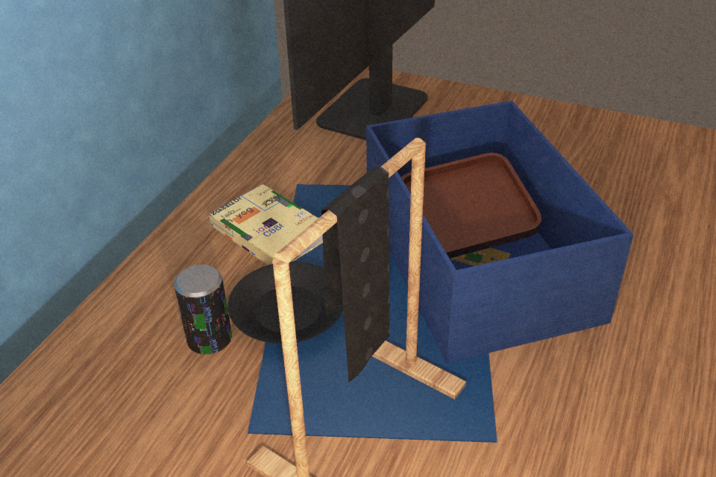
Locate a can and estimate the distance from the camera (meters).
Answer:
(203, 308), 1.081 meters

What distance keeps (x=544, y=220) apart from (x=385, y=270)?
0.493m

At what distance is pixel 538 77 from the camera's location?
3547 millimetres

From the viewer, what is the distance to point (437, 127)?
4.358 ft

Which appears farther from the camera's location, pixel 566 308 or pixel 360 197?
pixel 566 308

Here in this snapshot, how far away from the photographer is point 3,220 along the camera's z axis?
3.996 feet

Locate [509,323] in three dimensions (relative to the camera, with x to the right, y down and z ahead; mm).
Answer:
(211, 118, 1104)

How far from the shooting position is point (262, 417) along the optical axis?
3.450 feet

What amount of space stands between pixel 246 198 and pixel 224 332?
0.328 meters

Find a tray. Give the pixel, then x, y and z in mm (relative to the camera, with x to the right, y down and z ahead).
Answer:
(476, 204), at (190, -54, 1263)

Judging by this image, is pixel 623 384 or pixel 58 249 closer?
pixel 623 384

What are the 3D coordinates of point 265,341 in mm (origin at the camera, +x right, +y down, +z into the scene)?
(-131, 147, 1127)

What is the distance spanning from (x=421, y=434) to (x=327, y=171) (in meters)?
0.623

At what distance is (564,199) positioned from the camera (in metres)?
1.221

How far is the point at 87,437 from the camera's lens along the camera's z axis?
1.035 m

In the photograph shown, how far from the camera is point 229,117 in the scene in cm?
177.8

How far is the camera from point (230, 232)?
1.329 metres

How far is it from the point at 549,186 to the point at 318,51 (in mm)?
460

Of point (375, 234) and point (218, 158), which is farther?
point (218, 158)
